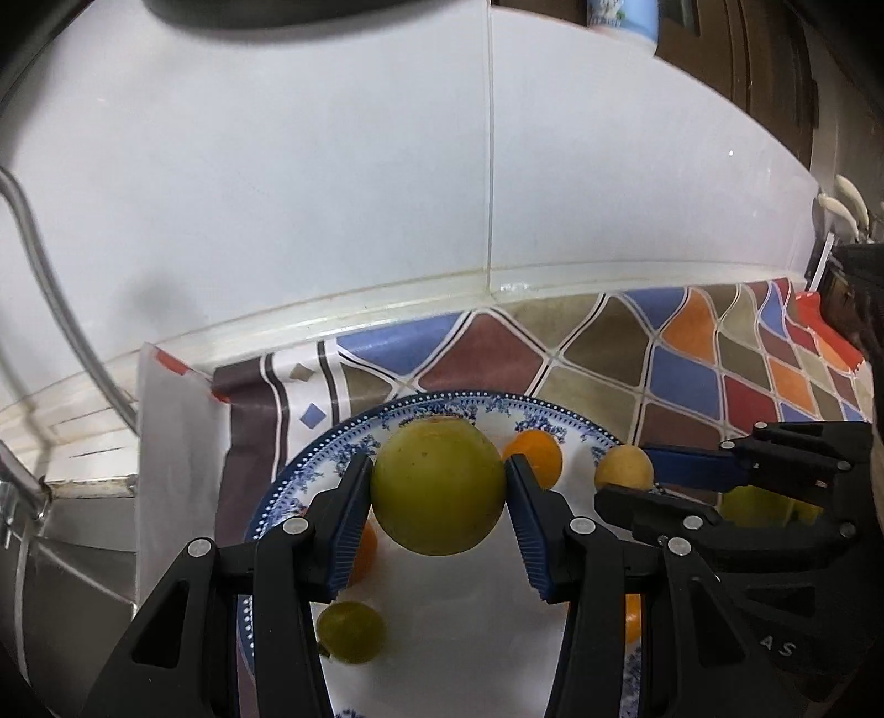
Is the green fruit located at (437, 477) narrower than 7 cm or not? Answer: yes
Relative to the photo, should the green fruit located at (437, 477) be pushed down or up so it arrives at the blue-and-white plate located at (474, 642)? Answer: down
